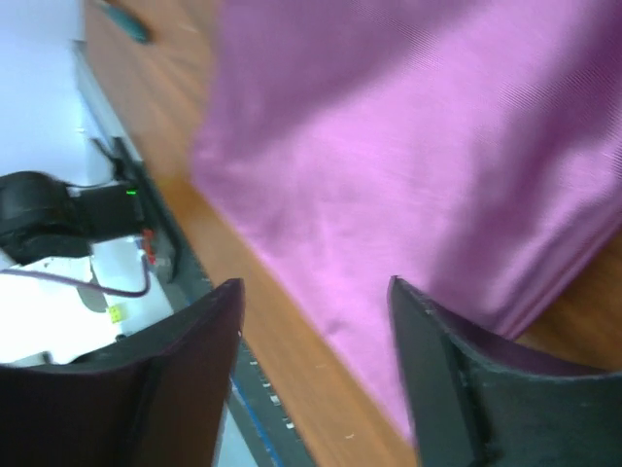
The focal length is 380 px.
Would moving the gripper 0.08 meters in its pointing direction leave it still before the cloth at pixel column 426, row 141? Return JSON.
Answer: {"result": false}
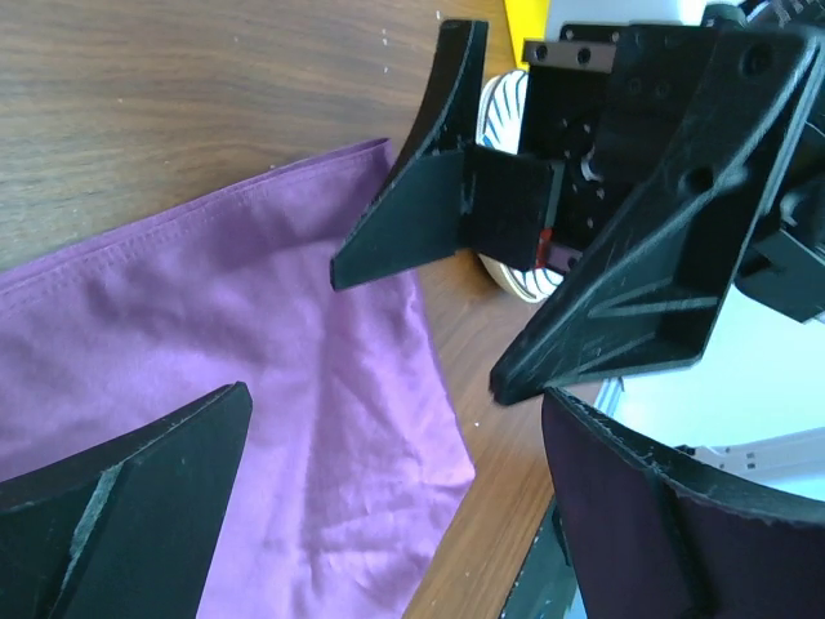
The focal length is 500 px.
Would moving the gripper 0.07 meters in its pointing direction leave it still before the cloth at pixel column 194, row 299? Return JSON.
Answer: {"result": false}
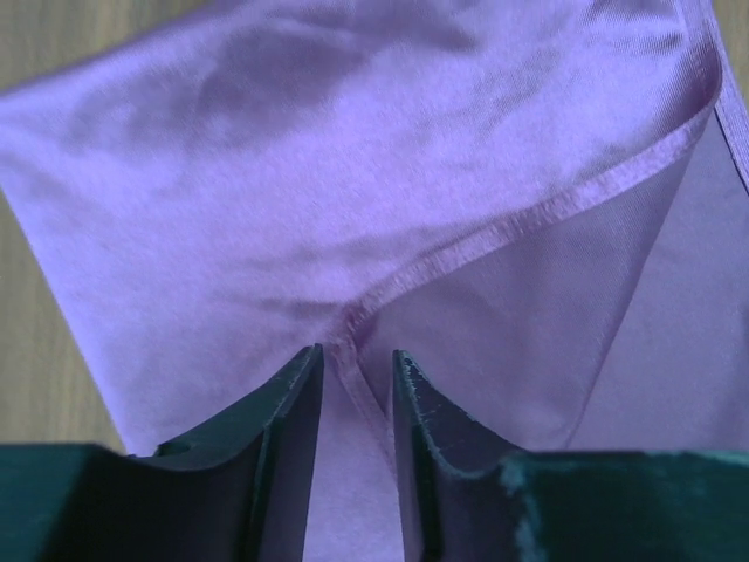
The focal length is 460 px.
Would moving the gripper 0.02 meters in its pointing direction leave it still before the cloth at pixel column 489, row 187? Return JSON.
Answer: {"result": true}
